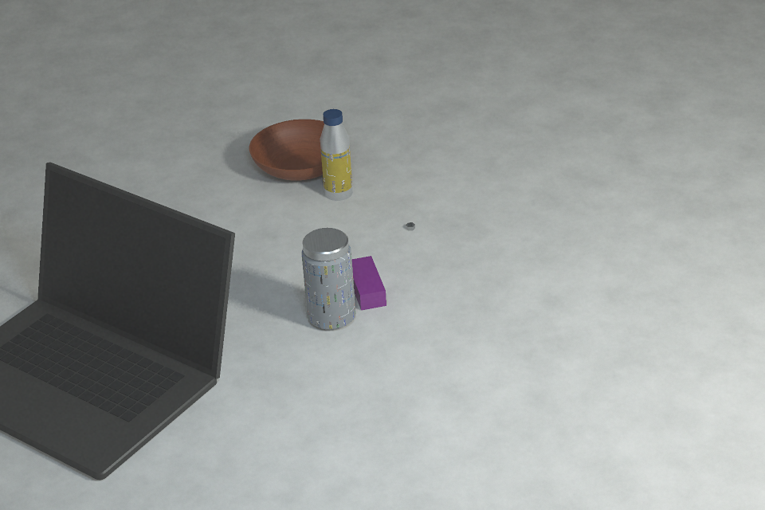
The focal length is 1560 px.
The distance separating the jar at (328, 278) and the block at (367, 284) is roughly 0.11 m.
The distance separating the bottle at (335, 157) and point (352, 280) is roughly 0.31 m.
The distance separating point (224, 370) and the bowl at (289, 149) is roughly 0.57 m.
